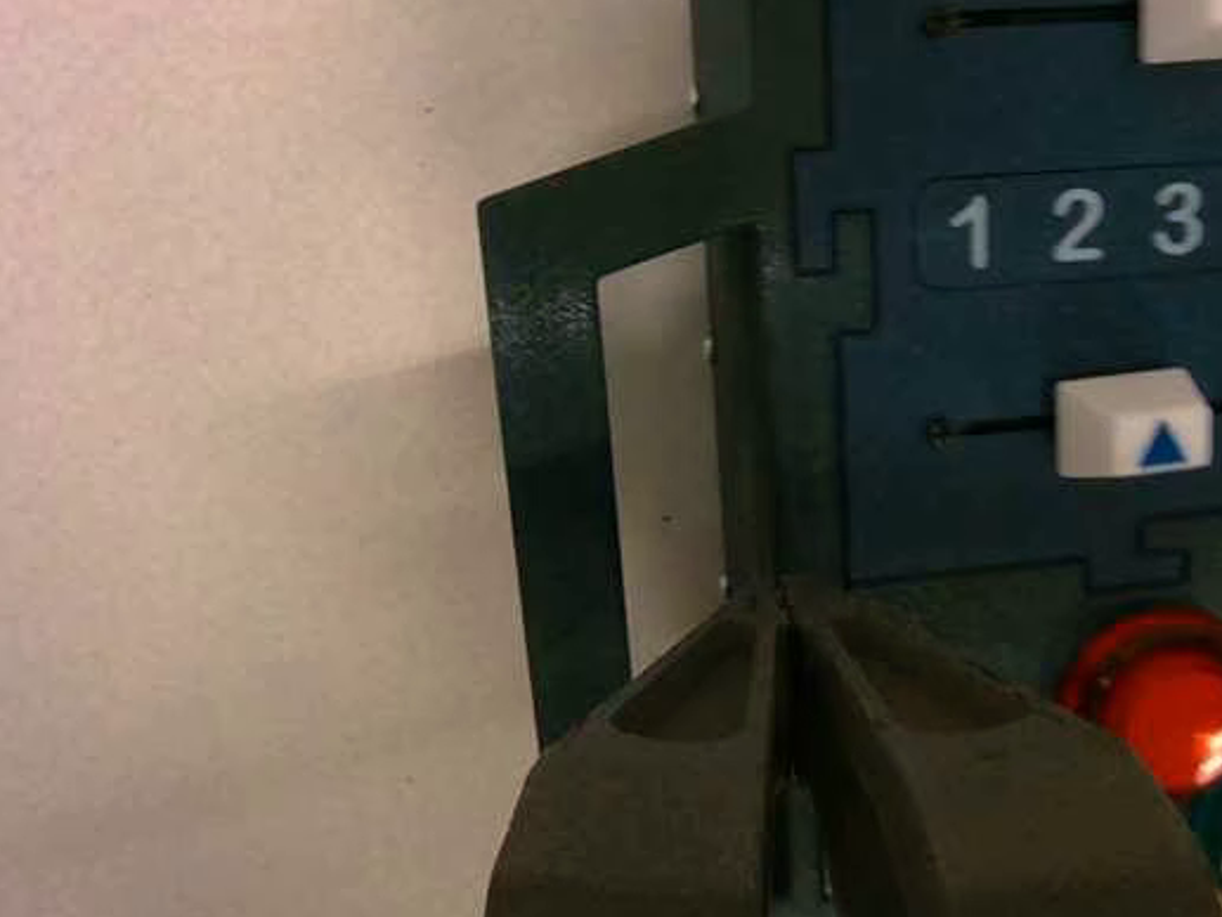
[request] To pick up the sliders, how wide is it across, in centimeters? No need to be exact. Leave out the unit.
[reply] 2
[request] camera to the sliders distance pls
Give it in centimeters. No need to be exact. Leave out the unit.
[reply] 14
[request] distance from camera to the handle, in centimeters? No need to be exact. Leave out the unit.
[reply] 14
